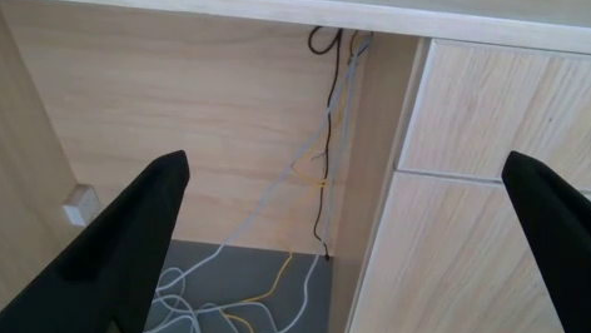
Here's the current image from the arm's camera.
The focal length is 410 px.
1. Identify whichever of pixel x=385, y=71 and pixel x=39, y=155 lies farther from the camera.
Pixel x=39, y=155.
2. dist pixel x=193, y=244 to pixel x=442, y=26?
114.7 cm.
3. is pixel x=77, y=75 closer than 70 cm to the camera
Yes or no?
No.
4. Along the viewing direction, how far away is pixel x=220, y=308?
116.4 cm.
